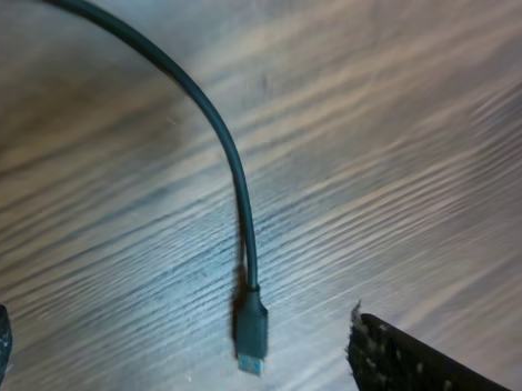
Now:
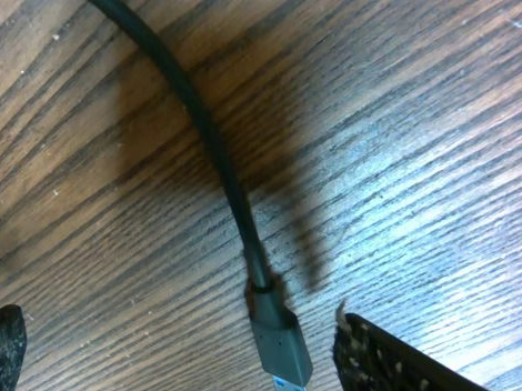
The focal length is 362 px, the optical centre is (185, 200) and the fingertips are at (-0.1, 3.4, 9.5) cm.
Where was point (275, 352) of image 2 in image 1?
[251, 336]
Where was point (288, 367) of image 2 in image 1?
[256, 346]
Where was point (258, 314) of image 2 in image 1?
[247, 307]
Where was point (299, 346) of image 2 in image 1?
[266, 330]
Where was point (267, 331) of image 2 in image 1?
[251, 319]
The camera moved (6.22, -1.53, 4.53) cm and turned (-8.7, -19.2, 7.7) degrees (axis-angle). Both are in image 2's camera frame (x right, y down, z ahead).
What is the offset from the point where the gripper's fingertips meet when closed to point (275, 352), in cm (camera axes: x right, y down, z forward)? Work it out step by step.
Match in image 1: (251, 336)
Lens distortion: small
With the camera's turn undone = (251, 336) rotated by (8.7, 19.2, -7.7) degrees = (400, 270)
Parallax in x = 400 − 275 = 125 px
Pixels from centre = 400 − 185 = 215 px
Depth = (focal length × move right − pixels from centre × move ahead) ÷ parallax = (362 × 6.22 − 215 × 4.53) ÷ 125 = (2251.64 − 973.95) ÷ 125 = 1277.69 ÷ 125 = 10.2 cm
Right of the camera = (x − centre x) × depth ÷ focal length = (275 − 185) × 10.2 ÷ 362 = 2.5 cm
Down from the camera = (y − centre y) × depth ÷ focal length = (352 − 200) × 10.2 ÷ 362 = 4.3 cm
Offset = (right, down, depth) − fingertips = (2.5, 4.3, 10.2) − (-0.1, 3.4, 9.5) = (2.6, 0.9, 0.7) cm
Would the fingertips close on that exact spot? maybe
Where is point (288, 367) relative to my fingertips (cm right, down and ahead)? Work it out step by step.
Match in image 1: (256, 346)
Lens distortion: small
With the camera's turn undone = (256, 346) rotated by (8.7, 19.2, -7.7) degrees = (407, 281)
Parallax in x = 407 − 288 = 119 px
Pixels from centre = 407 − 185 = 222 px
Depth = (focal length × move right − pixels from centre × move ahead) ÷ parallax = (362 × 6.22 − 222 × 4.53) ÷ 119 = (2251.64 − 1005.66) ÷ 119 = 1245.98 ÷ 119 = 10.5 cm
Right of the camera = (x − centre x) × depth ÷ focal length = (288 − 185) × 10.5 ÷ 362 = 3.0 cm
Down from the camera = (y − centre y) × depth ÷ focal length = (367 − 200) × 10.5 ÷ 362 = 4.8 cm
Offset = (right, down, depth) − fingertips = (3.0, 4.8, 10.5) − (-0.1, 3.4, 9.5) = (3.1, 1.4, 1.0) cm
Would the fingertips close on that exact spot? maybe
